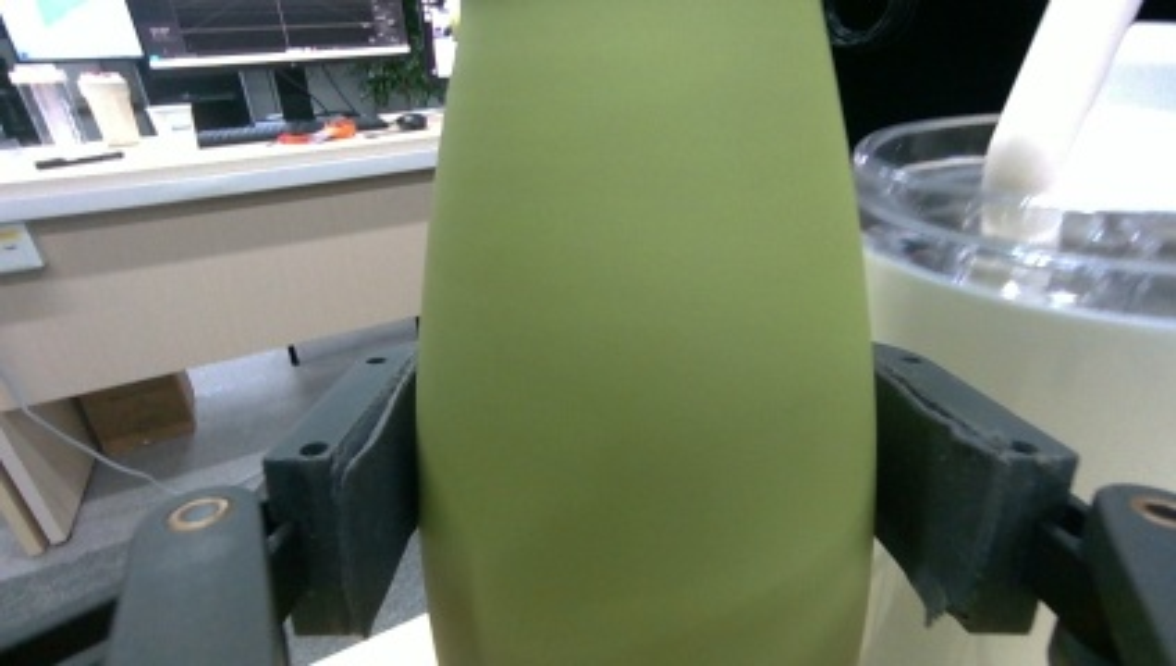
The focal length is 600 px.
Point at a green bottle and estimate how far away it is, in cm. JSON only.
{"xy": [644, 345], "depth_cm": 6.5}
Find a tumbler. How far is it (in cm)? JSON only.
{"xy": [1024, 278], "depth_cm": 10.7}
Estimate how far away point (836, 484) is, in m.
0.07
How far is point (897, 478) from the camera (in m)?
0.08
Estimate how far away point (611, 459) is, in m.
0.07
